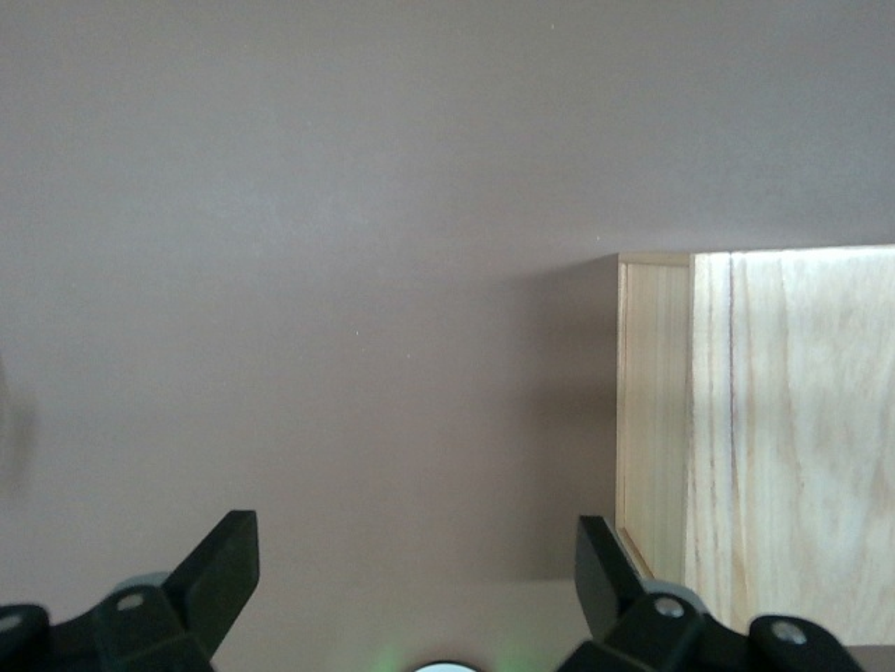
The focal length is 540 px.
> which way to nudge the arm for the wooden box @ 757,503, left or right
right
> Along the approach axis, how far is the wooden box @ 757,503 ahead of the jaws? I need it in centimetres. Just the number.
27.5
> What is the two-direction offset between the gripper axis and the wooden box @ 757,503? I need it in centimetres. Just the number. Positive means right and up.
(26.3, -9.6)
